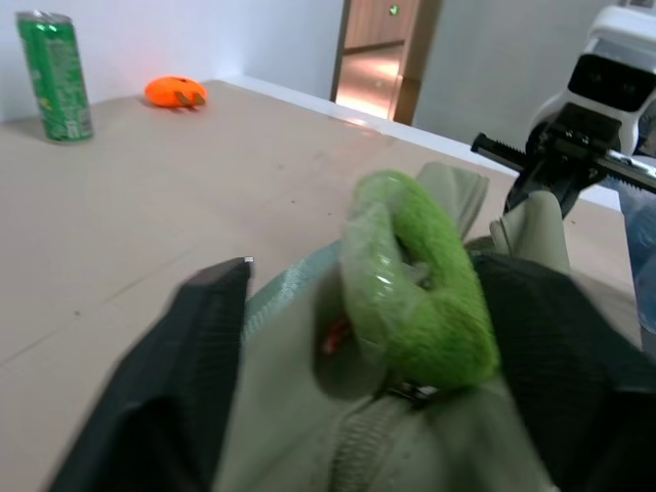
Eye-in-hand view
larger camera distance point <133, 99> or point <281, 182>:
Point <133, 99>.
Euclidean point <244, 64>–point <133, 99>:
29.5 centimeters.
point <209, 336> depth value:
7.0 centimeters.
